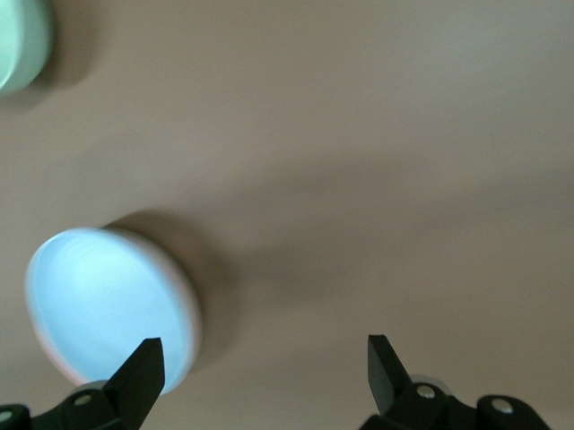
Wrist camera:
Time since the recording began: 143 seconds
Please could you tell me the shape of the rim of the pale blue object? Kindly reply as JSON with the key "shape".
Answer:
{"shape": "round"}
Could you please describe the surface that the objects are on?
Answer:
The objects are on a plain, greyish-beige surface.
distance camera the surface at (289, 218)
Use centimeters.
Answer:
32.6 centimeters
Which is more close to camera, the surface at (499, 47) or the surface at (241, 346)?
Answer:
The surface at (499, 47)
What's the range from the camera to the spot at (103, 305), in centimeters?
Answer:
37.8 centimeters
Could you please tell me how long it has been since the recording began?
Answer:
143 seconds
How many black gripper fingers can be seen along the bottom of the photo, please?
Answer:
Two gripper fingers
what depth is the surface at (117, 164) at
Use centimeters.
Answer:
35.6 centimeters
